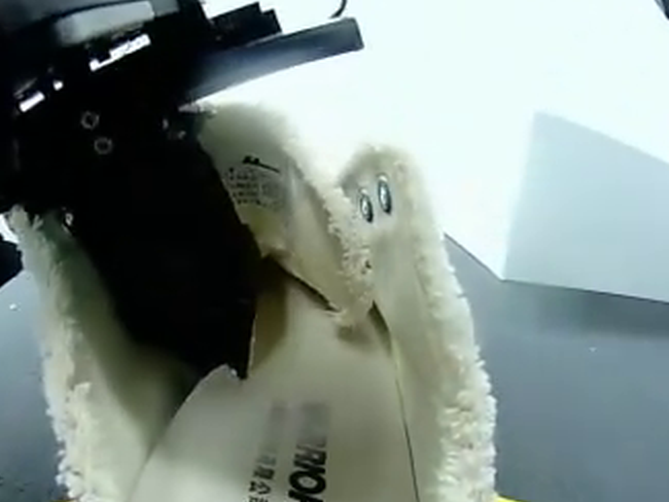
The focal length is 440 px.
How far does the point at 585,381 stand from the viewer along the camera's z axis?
0.660 ft

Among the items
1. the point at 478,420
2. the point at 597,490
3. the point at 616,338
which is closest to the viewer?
the point at 478,420

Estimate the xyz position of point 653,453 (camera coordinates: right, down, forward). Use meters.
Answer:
(0.153, 0.082, 0.145)

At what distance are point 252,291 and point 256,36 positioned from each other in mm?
74

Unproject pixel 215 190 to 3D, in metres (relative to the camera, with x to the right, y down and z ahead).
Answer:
(-0.031, -0.017, 0.113)

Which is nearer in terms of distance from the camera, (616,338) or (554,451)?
(554,451)

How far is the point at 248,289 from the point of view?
0.419 ft

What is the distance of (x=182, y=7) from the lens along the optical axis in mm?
86

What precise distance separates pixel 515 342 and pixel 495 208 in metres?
0.155

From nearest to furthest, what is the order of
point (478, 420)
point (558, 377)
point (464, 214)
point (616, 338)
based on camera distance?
point (478, 420) < point (558, 377) < point (616, 338) < point (464, 214)

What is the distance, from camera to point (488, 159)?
368 mm

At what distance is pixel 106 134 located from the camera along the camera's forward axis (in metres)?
0.094

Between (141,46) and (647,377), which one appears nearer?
(141,46)

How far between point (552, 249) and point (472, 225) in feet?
0.280

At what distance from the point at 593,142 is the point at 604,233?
0.083 meters

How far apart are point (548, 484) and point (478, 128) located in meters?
0.331

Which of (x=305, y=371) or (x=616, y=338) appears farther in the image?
(x=616, y=338)

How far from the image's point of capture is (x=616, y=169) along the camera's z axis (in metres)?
0.318

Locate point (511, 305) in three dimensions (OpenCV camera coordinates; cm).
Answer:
(12.6, 3.4, 28.8)

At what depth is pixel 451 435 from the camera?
0.076 meters

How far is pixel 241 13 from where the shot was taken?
94 millimetres

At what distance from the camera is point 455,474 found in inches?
2.78

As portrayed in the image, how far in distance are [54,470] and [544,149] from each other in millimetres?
361
